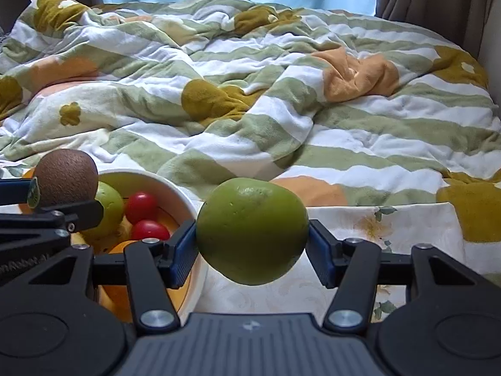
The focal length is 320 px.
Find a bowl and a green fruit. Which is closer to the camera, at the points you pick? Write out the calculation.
Bowl: at (168, 191), depth ~ 29.0 cm
Green fruit: at (252, 230), depth ~ 11.4 cm
Comparison: 11.4 < 29.0
Closer to the camera: green fruit
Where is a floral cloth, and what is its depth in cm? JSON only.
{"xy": [396, 225], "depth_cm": 27.6}
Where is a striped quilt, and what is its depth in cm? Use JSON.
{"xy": [246, 92], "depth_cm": 73.8}
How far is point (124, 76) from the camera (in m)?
0.790
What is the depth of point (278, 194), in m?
0.123
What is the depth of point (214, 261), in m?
0.120
